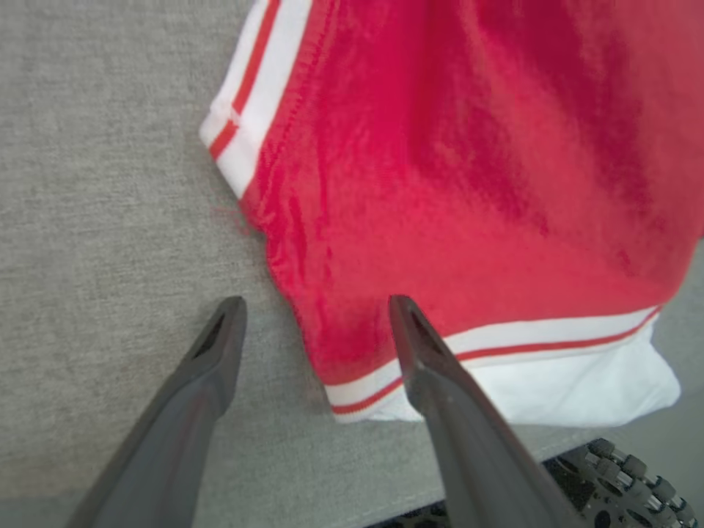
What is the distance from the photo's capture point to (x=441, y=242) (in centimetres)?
13.0

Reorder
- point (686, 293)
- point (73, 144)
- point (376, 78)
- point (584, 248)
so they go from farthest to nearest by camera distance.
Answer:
1. point (686, 293)
2. point (584, 248)
3. point (376, 78)
4. point (73, 144)

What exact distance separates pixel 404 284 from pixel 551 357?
0.074 m

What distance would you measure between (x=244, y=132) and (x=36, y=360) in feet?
0.286

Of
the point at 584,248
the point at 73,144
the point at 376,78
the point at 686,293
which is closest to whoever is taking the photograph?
the point at 73,144

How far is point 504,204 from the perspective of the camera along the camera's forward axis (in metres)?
0.135

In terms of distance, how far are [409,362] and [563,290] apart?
0.307 feet

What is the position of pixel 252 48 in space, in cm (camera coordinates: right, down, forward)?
(-2.9, -6.3, 10.5)

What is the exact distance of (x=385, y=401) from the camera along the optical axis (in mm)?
119

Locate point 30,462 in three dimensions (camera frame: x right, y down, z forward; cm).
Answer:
(-9.0, 5.5, 8.8)

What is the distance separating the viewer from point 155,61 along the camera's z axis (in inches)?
4.23

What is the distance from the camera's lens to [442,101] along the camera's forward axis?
0.408ft

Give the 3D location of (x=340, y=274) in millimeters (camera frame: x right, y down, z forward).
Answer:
(-4, 3, 115)

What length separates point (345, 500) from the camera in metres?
0.125

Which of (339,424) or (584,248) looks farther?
(584,248)

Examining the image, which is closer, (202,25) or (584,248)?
(202,25)

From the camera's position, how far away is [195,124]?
11.0 centimetres

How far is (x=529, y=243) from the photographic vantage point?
14.1 cm

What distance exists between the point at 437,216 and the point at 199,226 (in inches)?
3.15

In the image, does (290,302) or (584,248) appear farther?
(584,248)

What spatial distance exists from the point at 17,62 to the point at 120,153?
0.126ft

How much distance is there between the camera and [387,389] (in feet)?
0.384
